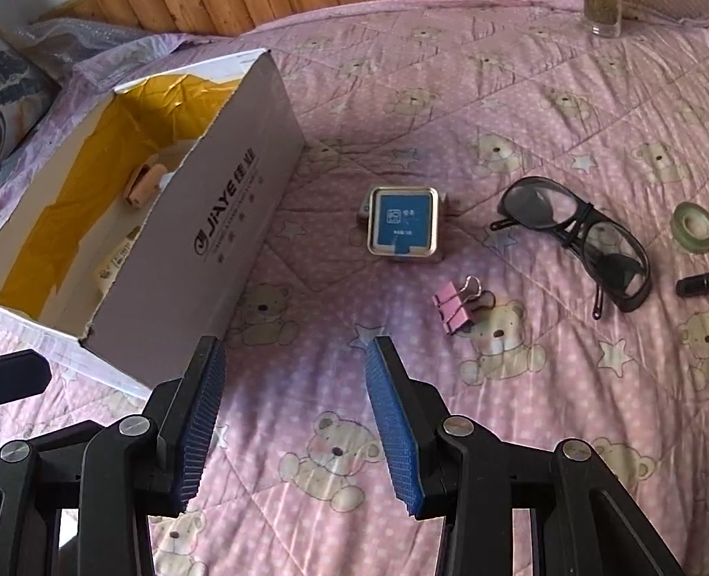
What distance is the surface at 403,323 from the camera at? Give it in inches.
~11.4 in
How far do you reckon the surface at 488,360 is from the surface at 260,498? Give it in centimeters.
~17.2 cm
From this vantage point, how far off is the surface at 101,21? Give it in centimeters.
~67.9 cm
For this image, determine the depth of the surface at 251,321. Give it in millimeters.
~317 mm
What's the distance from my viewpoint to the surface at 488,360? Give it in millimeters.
~262 mm
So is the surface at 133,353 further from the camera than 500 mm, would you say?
no
